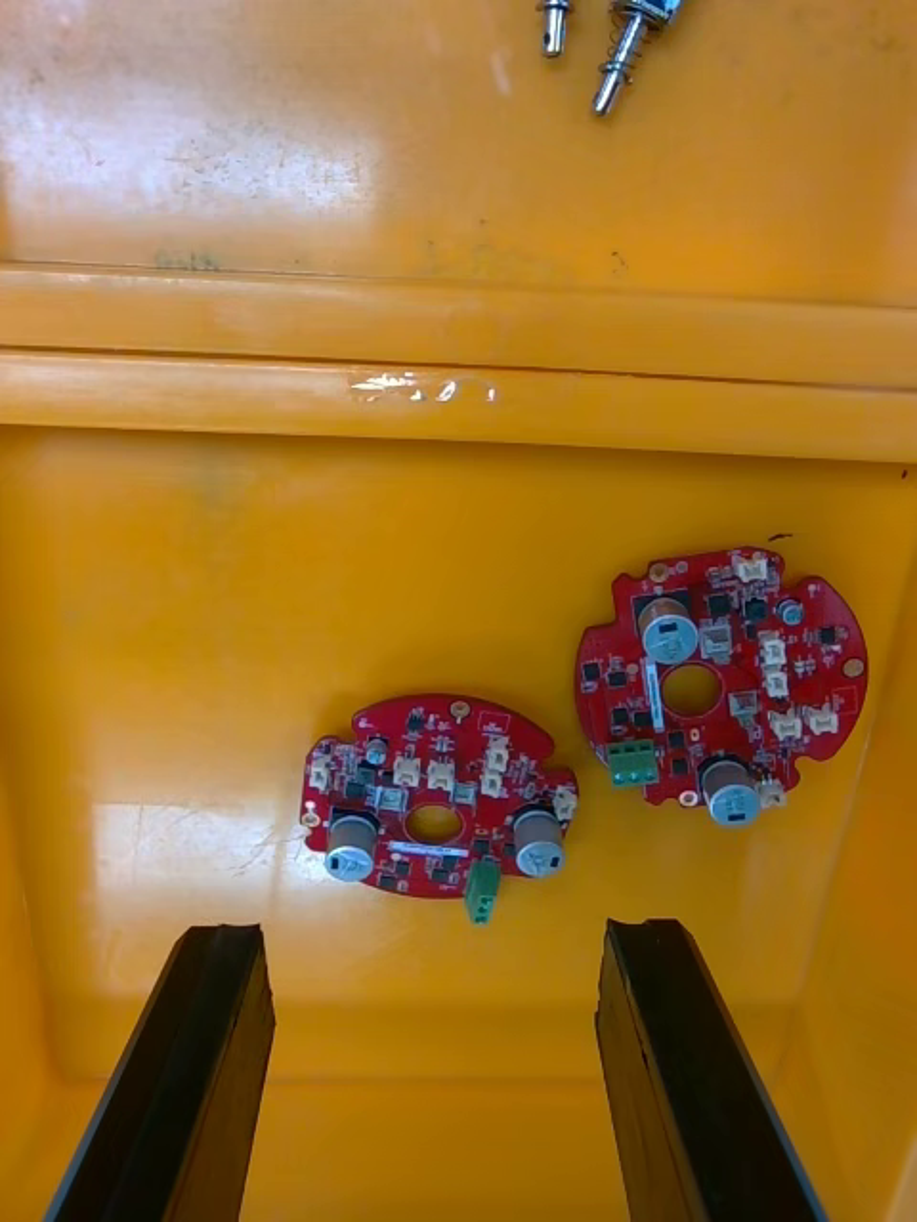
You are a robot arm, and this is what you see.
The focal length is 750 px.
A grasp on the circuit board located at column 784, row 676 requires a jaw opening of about 8.4 cm.
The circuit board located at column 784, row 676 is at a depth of 23.3 cm.
